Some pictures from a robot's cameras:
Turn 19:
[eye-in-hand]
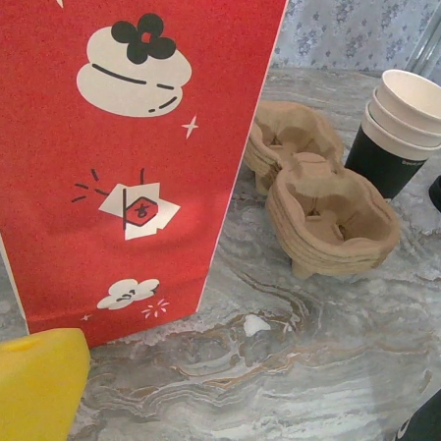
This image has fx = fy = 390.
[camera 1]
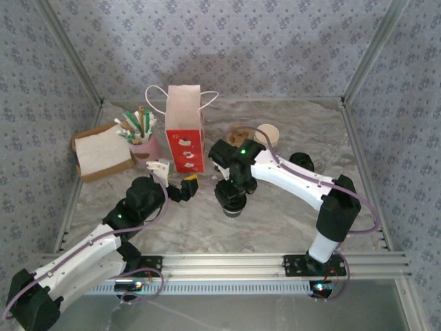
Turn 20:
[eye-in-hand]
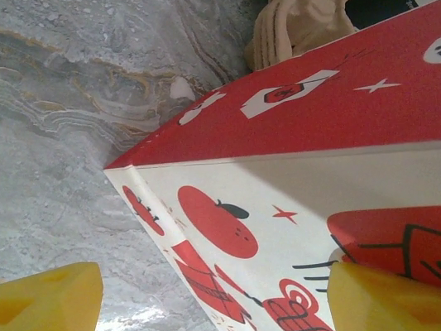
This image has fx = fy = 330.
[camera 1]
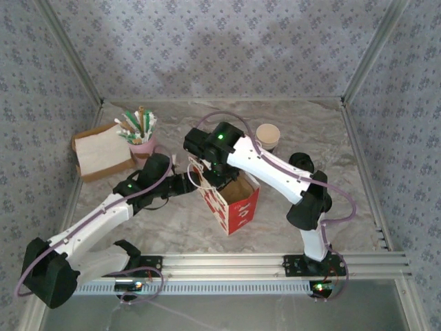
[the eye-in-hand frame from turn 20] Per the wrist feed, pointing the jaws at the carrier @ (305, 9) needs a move up.
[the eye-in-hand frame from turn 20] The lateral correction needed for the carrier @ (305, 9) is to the right.
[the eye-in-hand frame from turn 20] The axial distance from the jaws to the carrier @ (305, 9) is 20 centimetres.
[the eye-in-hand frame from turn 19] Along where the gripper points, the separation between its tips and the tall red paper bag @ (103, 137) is 8 centimetres.
